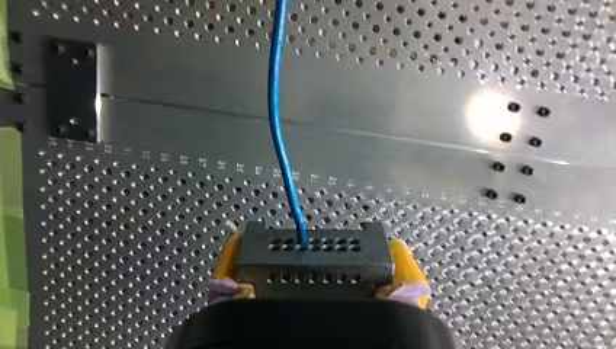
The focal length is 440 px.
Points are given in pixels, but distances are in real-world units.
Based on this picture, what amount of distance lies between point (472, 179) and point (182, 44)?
326mm

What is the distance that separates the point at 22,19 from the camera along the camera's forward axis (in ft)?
1.414

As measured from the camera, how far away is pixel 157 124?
1.494 feet

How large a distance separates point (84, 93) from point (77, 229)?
0.497 ft

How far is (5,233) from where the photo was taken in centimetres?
49.5

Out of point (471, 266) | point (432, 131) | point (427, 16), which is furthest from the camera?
point (471, 266)

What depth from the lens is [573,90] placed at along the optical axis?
0.432m

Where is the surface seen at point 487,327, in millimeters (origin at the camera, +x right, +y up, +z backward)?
(204, -162, -505)

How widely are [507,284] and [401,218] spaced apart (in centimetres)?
14.2

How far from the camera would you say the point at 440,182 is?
1.513ft

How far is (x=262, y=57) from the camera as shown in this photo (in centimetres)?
43.3

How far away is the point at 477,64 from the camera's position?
0.429 meters

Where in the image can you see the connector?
(313,252)

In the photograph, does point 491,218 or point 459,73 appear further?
point 491,218

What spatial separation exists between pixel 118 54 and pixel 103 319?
30.5cm

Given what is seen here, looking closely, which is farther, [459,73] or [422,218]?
[422,218]

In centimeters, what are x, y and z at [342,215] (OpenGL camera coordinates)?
(3.5, -3.2, -47.5)

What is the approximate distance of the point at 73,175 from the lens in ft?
1.553
